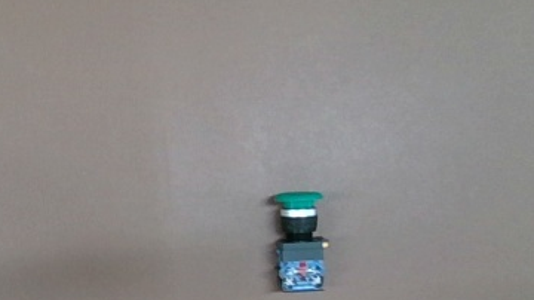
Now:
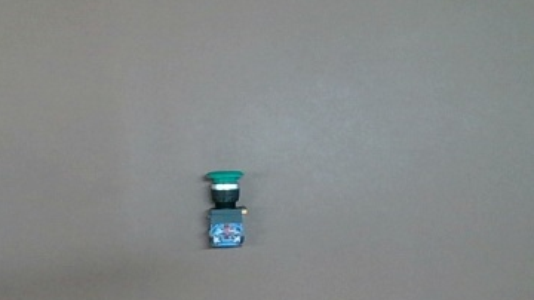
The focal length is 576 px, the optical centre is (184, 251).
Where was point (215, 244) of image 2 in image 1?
[288, 287]
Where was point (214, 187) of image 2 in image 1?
[285, 214]
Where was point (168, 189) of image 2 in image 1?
[222, 216]
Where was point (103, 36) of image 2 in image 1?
[135, 21]
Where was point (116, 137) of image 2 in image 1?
[154, 151]
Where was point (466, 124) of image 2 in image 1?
out of view
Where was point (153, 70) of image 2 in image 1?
[201, 64]
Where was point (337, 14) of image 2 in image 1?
out of view
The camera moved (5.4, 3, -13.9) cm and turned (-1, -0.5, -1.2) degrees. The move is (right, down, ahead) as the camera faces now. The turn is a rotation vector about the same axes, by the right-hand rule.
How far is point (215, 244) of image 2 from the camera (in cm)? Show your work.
Same point in image 1: (288, 287)
Lens distortion: small
Corrected for the turn = (288, 287) rotated by (1, 0.5, 1.2) degrees = (292, 279)
Parallax in x = 292 − 215 = 77 px
Pixels from centre = 292 − 184 = 108 px
Depth = (focal length × move right − pixels from centre × move ahead) ÷ parallax = (576 × 5.4 − 108 × (-13.9)) ÷ 77 = (3110.4 − (-1501.2)) ÷ 77 = 4611.6 ÷ 77 = 59.9 cm
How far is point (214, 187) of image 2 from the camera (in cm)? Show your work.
Same point in image 1: (285, 214)
Lens distortion: small
Corrected for the turn = (285, 214) rotated by (1, 0.5, 1.2) degrees = (291, 206)
Parallax in x = 291 − 214 = 77 px
Pixels from centre = 291 − 184 = 107 px
Depth = (focal length × move right − pixels from centre × move ahead) ÷ parallax = (576 × 5.4 − 107 × (-13.9)) ÷ 77 = (3110.4 − (-1487.3)) ÷ 77 = 4597.7 ÷ 77 = 59.7 cm
